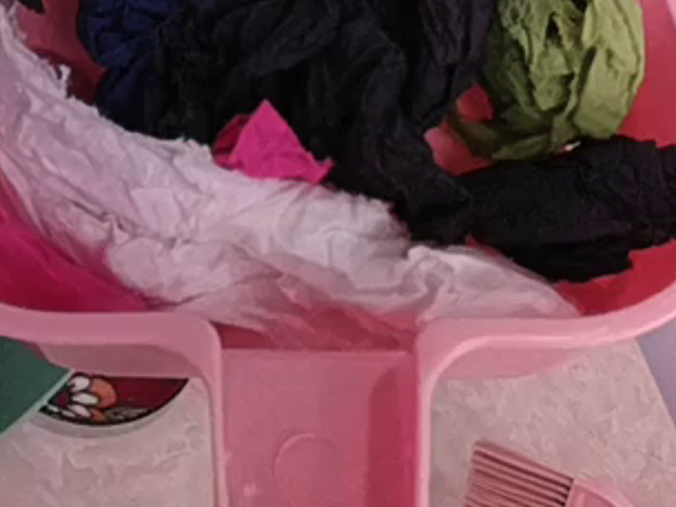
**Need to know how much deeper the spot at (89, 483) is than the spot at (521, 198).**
Approximately 11.4in.

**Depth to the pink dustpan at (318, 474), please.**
Approximately 3.6in.

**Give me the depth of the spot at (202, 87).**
Approximately 5.0in.

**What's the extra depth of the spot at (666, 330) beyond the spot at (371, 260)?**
Approximately 30.1in.

